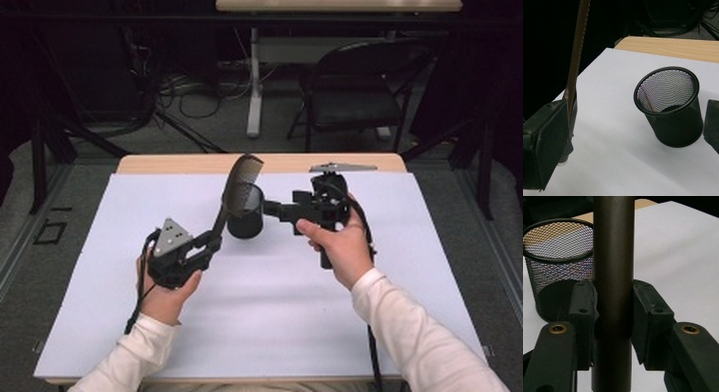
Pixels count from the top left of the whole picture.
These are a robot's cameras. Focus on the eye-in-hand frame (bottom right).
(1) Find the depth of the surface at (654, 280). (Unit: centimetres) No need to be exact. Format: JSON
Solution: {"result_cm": 33}
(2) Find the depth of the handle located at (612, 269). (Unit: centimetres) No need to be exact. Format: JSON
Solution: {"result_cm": 9}
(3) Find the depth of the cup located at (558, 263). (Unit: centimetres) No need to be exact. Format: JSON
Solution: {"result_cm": 19}
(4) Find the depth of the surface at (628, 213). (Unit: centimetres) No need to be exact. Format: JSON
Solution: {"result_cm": 9}
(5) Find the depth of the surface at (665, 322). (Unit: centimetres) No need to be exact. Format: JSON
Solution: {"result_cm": 8}
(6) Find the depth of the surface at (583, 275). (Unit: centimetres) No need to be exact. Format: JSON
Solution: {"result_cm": 21}
